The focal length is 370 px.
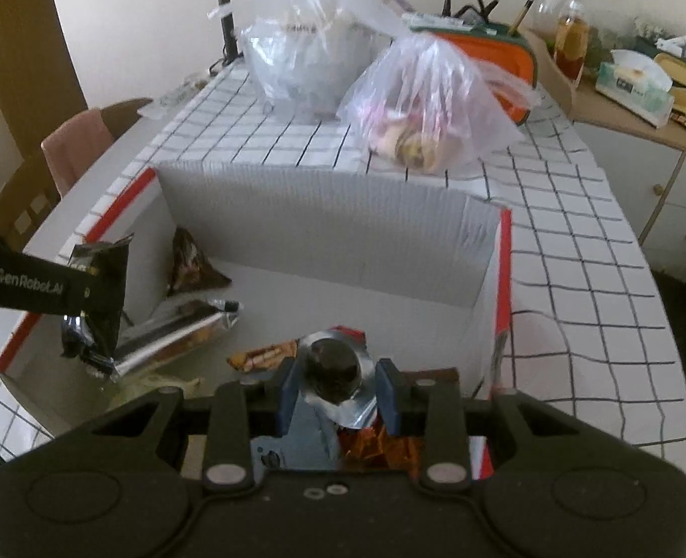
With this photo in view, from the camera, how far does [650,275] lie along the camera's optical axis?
0.958ft

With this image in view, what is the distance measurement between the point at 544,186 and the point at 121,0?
1049 mm

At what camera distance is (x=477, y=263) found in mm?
247

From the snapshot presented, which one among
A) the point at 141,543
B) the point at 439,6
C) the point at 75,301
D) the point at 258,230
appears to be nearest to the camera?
the point at 141,543

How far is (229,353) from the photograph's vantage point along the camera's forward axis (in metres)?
0.271

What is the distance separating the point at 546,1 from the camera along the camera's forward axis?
0.506 m

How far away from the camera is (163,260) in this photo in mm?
301

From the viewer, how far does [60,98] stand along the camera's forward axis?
4.082 feet

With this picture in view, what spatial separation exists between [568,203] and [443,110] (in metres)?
0.178

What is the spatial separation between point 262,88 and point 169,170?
30.6 centimetres

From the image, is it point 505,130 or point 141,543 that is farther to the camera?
point 505,130

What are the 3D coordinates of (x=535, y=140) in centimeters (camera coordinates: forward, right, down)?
(45.6, 27.4, -19.6)

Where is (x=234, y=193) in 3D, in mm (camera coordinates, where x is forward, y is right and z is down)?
(269, -81, -64)

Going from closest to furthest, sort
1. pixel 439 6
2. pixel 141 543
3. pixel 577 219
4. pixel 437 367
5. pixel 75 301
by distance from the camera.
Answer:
pixel 141 543 → pixel 75 301 → pixel 437 367 → pixel 577 219 → pixel 439 6

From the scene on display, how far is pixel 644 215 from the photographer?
0.584 meters

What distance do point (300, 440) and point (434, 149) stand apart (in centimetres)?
32.5

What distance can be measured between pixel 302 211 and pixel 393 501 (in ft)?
0.759

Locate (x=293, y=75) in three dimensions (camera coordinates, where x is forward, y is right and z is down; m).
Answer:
(0.453, -0.066, -0.276)

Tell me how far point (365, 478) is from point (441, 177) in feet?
1.289

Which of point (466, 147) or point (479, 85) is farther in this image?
point (466, 147)

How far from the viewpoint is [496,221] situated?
0.217 metres

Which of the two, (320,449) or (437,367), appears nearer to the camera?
(320,449)

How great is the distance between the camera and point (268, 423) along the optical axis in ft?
0.293
